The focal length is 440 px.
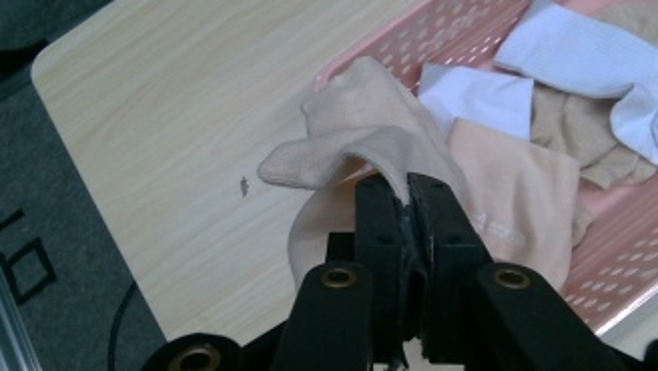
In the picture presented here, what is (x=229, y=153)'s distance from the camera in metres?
0.36

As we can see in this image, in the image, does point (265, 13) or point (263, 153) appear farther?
point (265, 13)

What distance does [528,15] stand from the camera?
0.32 m

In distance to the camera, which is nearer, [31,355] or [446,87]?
[446,87]

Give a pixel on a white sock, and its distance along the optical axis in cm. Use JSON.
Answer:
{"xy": [598, 59], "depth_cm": 30.2}

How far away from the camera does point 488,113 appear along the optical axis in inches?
11.96

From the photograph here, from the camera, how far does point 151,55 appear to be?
38.9 cm

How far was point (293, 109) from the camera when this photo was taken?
1.165 ft

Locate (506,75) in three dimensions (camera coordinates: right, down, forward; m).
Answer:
(0.130, -0.081, 0.309)

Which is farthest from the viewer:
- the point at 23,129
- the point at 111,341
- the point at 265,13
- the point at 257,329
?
the point at 23,129

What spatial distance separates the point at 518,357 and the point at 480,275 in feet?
0.06

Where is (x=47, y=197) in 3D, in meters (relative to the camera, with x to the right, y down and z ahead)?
(-0.684, 0.029, 1.100)

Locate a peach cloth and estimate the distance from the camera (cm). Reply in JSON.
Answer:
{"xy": [522, 193], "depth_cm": 27.1}

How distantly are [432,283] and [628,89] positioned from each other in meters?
0.27

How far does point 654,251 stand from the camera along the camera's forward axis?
241mm

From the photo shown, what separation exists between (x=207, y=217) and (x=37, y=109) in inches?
41.80

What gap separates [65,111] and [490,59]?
361mm

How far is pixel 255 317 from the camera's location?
32.6cm

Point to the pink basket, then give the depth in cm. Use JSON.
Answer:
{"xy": [636, 257], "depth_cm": 25.2}

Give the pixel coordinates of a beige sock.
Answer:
(362, 133)

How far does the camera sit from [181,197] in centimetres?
35.6
